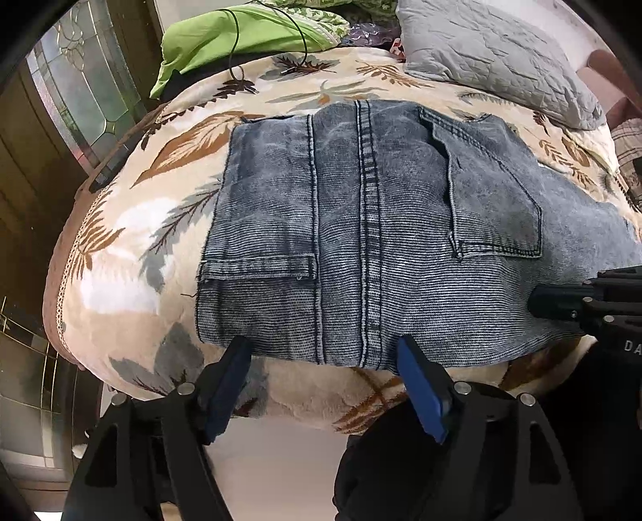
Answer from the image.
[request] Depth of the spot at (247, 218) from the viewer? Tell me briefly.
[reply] It's roughly 13.6 centimeters from the lens.
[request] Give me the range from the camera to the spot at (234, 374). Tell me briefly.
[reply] It's roughly 8.9 centimeters from the lens.
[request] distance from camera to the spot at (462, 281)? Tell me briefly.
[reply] Roughly 11.5 centimeters from the viewpoint.
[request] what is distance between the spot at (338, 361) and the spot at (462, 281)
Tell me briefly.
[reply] Approximately 7.7 centimeters.
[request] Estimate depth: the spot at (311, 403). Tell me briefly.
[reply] 13.5 centimeters or so.
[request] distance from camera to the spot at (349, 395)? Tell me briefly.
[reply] Around 13.4 centimeters.
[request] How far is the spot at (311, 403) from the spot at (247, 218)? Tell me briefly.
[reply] 11.7 centimeters or so.
